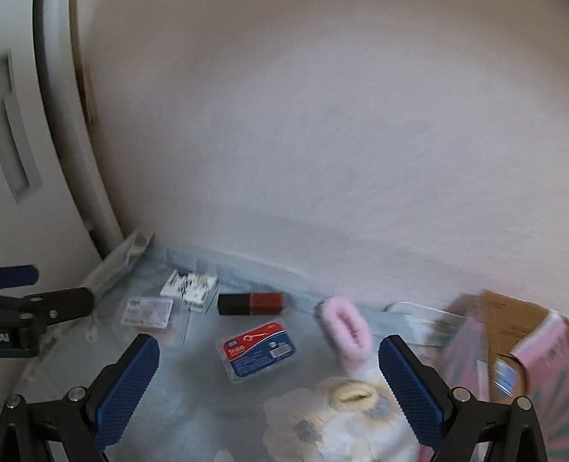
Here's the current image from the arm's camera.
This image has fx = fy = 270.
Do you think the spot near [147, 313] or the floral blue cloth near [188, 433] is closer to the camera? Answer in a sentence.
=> Between the spot near [147, 313] and the floral blue cloth near [188, 433], the one that comes first in depth is the floral blue cloth.
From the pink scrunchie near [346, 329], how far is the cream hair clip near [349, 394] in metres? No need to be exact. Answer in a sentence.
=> The pink scrunchie near [346, 329] and the cream hair clip near [349, 394] are 0.07 m apart.
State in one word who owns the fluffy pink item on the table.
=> Unknown
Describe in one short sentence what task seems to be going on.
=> The gripper seems to be about to pick up small items from the table, perhaps to put them in the box.
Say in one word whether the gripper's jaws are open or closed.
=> Open
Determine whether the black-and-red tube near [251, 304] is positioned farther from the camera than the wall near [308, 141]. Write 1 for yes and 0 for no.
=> 1
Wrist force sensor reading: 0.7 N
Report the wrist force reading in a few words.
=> 0.7 N
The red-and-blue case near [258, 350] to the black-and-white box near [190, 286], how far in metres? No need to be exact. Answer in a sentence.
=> Taking depth into account, the red-and-blue case near [258, 350] and the black-and-white box near [190, 286] are 0.12 m apart.
